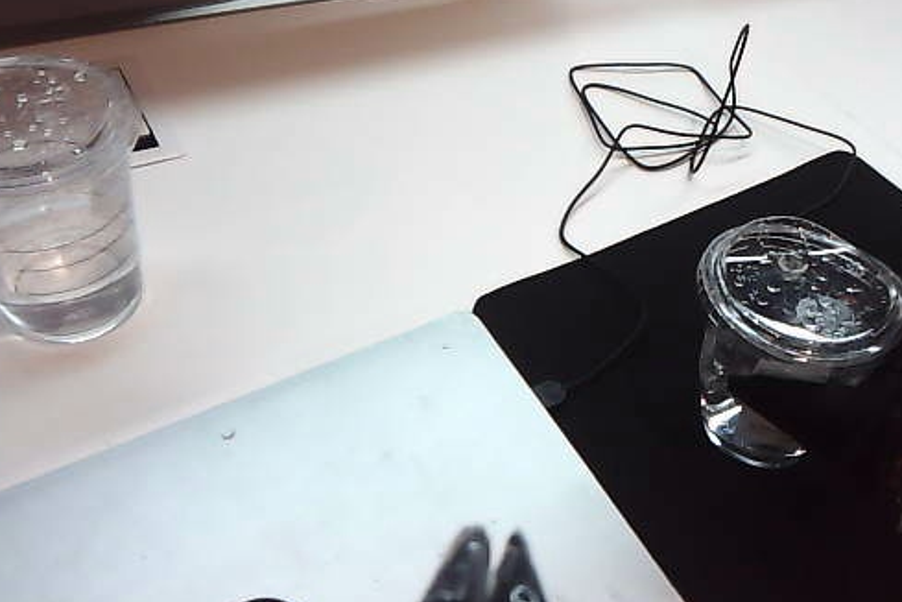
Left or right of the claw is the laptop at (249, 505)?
Left!
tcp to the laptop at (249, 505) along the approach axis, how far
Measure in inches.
About 7.9 inches along the axis.
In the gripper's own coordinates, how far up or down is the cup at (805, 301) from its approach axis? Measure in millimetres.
The up/down move of the end effector in its own frame that lines it up with the cup at (805, 301) is 137 millimetres down.
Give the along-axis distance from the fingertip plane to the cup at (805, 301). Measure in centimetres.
25.7 centimetres or so.
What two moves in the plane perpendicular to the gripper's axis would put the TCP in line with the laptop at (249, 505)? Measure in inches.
Go 5.4 inches to the left and 8.2 inches down.
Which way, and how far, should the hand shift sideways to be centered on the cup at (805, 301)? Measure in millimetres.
Approximately 112 millimetres to the right.
